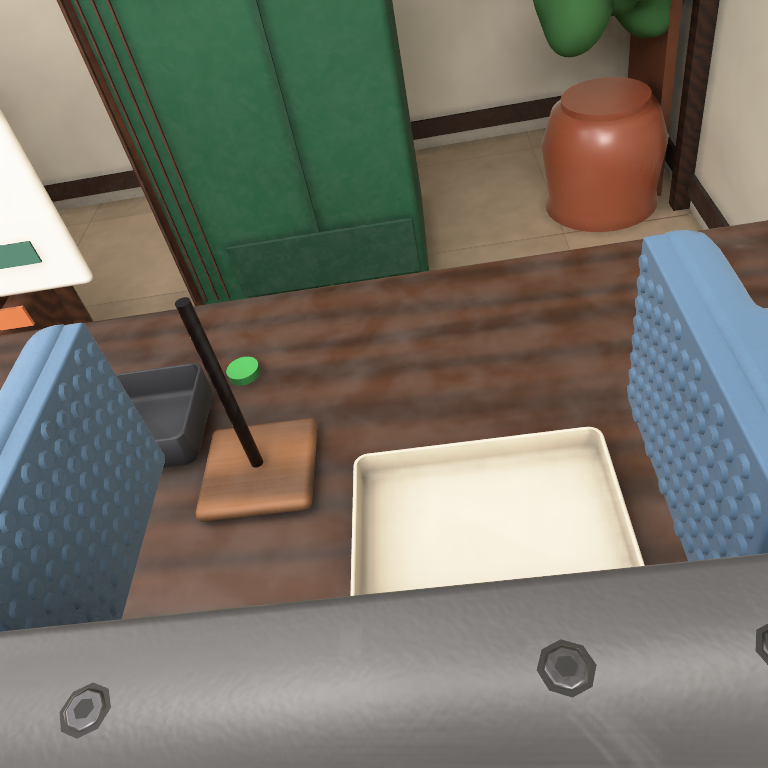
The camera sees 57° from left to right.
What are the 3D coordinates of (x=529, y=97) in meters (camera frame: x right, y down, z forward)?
(0.559, -1.100, 2.709)

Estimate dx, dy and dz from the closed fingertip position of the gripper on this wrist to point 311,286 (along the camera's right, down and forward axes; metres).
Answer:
(-0.214, -0.287, 1.976)

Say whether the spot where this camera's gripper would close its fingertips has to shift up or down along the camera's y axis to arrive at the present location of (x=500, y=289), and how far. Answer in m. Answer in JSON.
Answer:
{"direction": "up", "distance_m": 0.086}

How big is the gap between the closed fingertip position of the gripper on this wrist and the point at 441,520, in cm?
38.0

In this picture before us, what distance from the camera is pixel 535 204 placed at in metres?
2.411

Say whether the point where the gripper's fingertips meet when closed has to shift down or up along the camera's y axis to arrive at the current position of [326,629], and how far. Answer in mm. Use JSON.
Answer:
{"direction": "down", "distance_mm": 27}

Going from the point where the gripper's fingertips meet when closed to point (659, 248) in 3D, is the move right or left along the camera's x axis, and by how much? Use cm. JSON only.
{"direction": "right", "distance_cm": 4.5}

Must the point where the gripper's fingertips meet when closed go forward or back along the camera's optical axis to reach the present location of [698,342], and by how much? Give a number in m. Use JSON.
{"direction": "back", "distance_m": 0.037}

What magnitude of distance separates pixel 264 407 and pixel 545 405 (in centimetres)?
23.9

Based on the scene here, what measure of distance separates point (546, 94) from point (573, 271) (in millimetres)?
2303

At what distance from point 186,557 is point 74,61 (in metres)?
2.655

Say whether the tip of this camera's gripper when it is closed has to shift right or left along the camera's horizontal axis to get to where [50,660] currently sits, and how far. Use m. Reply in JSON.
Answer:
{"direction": "left", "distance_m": 0.030}

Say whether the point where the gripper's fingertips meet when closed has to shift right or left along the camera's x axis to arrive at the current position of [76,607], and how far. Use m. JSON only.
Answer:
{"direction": "left", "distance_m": 0.045}

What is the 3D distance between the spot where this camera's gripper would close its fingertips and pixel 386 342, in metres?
0.518

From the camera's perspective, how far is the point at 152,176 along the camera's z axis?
1863 mm

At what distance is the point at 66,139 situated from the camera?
2.802m

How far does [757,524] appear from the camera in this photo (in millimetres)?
82

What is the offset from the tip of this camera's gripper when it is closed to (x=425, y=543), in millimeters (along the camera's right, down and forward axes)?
(31, 114, 353)

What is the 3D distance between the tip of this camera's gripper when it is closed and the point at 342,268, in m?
1.965

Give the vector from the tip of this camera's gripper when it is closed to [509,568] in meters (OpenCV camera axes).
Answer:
(0.084, 0.125, 0.329)
